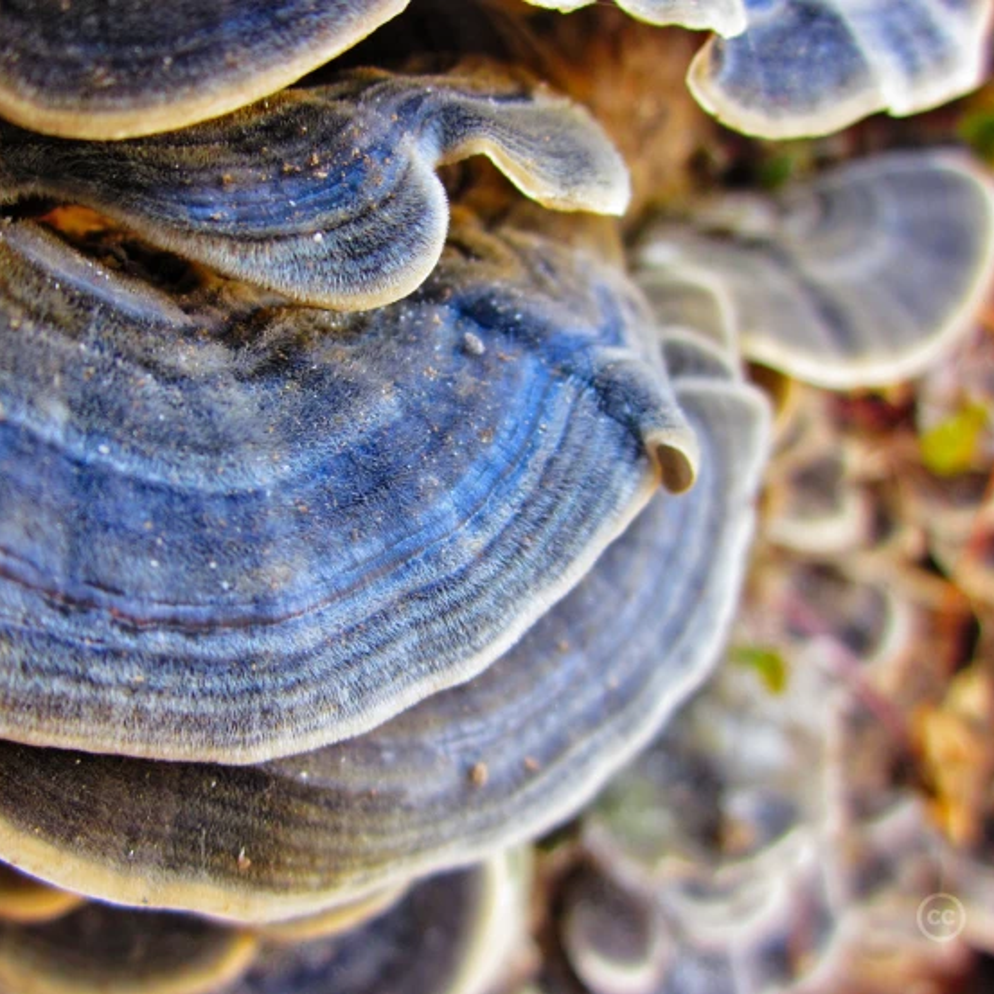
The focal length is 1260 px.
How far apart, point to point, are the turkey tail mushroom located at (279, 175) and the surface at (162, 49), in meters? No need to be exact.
0.01 meters

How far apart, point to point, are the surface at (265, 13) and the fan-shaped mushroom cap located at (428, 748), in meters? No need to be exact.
0.04 meters

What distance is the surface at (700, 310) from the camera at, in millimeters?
88 millimeters

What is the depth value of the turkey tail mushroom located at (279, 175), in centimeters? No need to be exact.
6 centimeters

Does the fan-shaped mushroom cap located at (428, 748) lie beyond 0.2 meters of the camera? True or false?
False

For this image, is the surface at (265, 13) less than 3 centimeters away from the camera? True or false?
False

